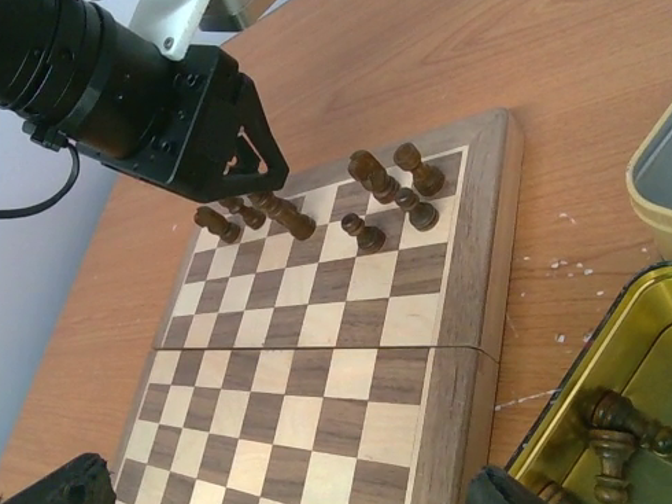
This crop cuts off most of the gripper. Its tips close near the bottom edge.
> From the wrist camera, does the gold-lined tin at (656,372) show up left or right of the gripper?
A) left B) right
B
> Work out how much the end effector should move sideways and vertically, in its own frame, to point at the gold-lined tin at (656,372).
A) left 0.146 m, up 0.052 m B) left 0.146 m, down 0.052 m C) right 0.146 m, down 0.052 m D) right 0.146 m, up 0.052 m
C
